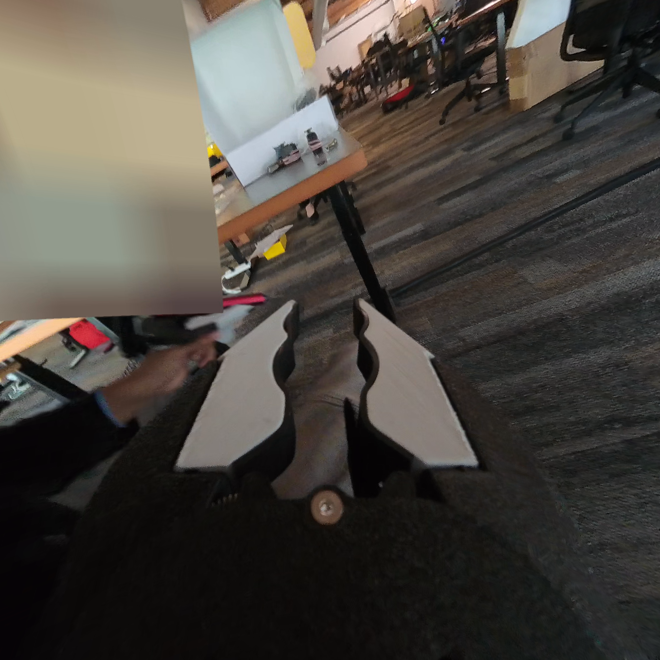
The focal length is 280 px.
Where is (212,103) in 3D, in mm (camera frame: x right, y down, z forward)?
(-365, -705, 863)

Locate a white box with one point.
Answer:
(282,143)

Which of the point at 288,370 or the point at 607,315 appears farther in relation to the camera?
the point at 607,315

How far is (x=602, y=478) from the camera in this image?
61.7 cm

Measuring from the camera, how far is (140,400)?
0.403m

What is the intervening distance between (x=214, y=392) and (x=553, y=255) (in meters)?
1.446

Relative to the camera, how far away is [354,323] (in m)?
0.130

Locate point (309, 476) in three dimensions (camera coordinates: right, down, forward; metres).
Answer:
(-0.027, 0.193, 0.363)

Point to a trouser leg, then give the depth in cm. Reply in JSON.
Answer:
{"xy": [321, 410], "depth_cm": 45.5}

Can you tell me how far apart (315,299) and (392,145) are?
9.801 feet

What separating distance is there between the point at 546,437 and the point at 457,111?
4004 millimetres

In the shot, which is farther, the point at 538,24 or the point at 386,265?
the point at 538,24

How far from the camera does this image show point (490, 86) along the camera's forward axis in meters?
3.029

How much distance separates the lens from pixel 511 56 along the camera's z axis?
7.370 feet

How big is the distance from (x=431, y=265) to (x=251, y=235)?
2668mm

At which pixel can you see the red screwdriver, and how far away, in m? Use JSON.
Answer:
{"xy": [244, 300], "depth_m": 0.442}

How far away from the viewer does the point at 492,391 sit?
85.3cm

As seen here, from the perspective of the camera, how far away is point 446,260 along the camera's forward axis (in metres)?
1.401

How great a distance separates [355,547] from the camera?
46 millimetres

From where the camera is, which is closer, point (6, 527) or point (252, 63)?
point (6, 527)
